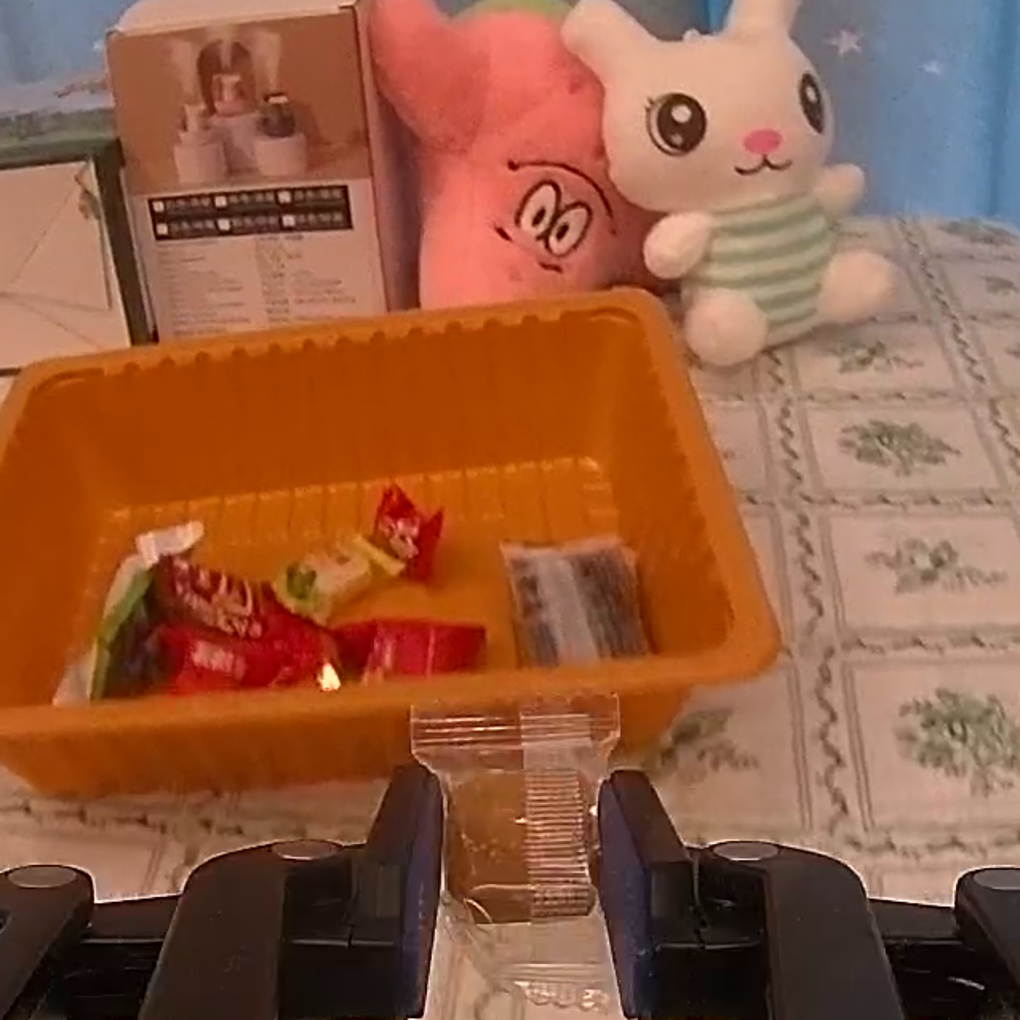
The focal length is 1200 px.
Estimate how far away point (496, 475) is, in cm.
50.5
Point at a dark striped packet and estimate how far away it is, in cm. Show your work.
Pixel: (579, 600)
Edges: (512, 611), (638, 591)
Size in pixels = √((638 − 512)² + (611 − 591)²) = 128 px
Physical size ≈ 4.4 cm
Distance = focal length × physical size / size in pixels = 1200 × 4.4 / 128 = 41.2 cm
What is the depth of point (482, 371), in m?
0.489
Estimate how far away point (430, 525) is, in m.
0.446
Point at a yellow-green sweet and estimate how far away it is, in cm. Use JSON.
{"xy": [339, 576], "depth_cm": 44.2}
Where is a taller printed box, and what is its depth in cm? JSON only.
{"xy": [267, 192], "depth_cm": 58.9}
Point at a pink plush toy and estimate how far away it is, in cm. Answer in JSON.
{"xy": [507, 192], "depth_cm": 58.5}
